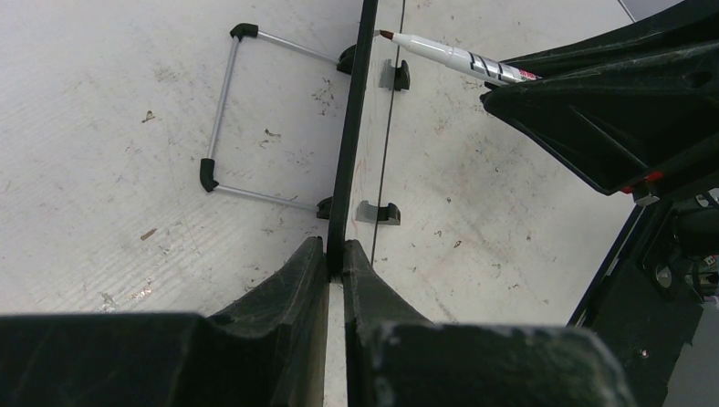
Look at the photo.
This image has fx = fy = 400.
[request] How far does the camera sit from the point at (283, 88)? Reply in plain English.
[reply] The camera is separated from the point at (283, 88) by 0.351 meters.
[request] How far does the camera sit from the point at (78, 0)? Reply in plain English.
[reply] The camera is separated from the point at (78, 0) by 0.296 meters.
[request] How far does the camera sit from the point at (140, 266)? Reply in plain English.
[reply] The camera is separated from the point at (140, 266) by 0.278 meters.
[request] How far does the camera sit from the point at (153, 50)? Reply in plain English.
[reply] The camera is separated from the point at (153, 50) by 0.311 meters.
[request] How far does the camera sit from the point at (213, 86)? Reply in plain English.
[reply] The camera is separated from the point at (213, 86) by 0.325 meters.
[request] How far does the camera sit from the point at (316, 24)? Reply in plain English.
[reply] The camera is separated from the point at (316, 24) by 0.379 meters.
